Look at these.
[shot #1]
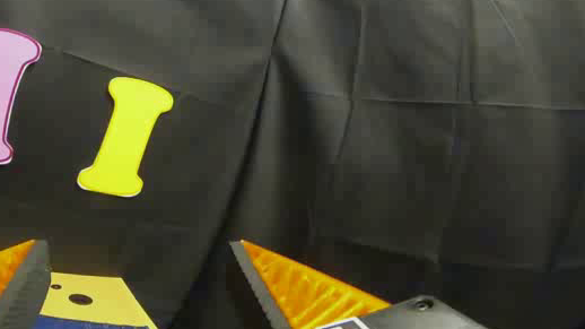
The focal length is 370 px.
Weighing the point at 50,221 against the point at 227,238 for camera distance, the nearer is the point at 50,221.
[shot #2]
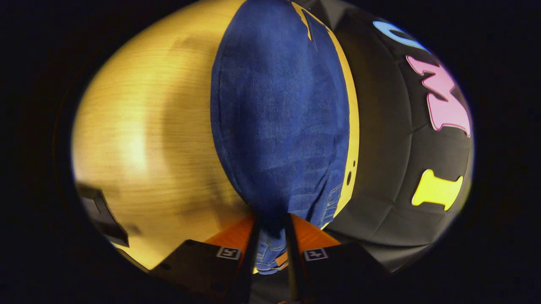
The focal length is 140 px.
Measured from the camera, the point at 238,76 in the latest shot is 8.1 cm away.
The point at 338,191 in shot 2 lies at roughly 29.4 cm from the camera.
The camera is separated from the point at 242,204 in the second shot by 12.0 cm.
